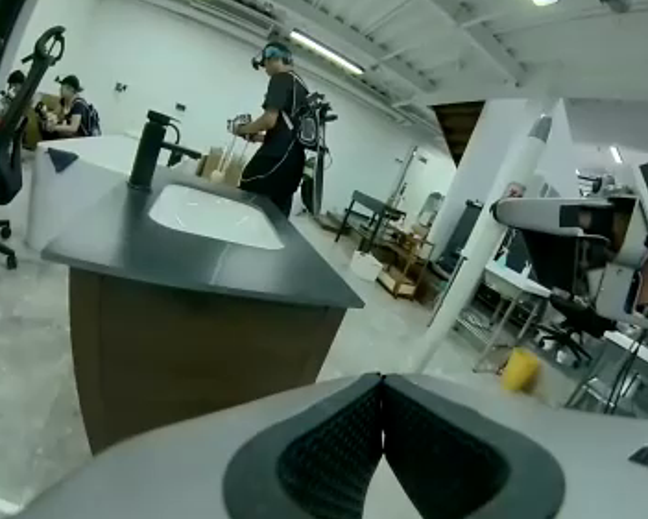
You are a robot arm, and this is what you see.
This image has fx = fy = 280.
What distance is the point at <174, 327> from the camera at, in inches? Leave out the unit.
16.7
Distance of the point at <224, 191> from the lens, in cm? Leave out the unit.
96.6
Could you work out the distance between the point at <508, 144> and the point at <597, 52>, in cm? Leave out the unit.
142.1
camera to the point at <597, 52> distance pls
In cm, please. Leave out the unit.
126.7
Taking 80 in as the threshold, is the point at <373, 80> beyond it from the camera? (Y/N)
Y
